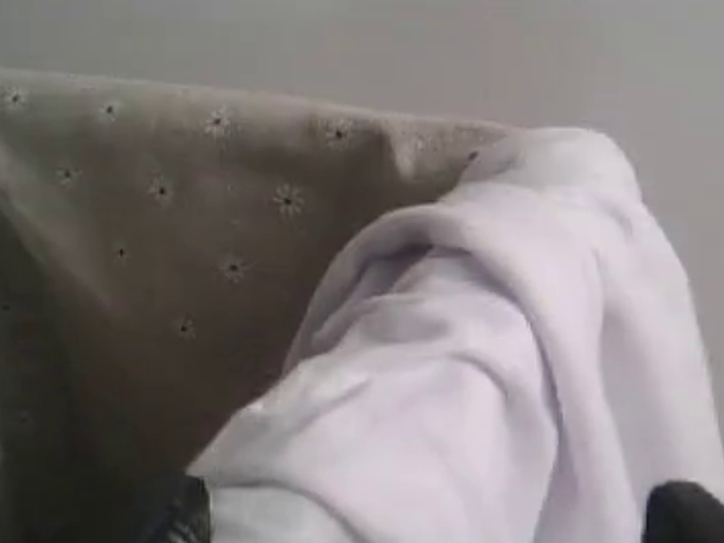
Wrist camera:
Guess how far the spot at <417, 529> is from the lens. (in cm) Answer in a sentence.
In camera coordinates, the spot at <417, 529> has a depth of 14.6 cm.
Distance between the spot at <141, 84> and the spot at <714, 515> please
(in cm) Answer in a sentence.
The vector from the spot at <141, 84> to the spot at <714, 515> has a length of 29.4 cm.
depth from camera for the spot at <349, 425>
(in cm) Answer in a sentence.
Along the camera's viewing axis, the spot at <349, 425> is 15.5 cm out.
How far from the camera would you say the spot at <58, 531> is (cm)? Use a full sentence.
The distance between the camera and the spot at <58, 531> comes out to 47.1 cm.
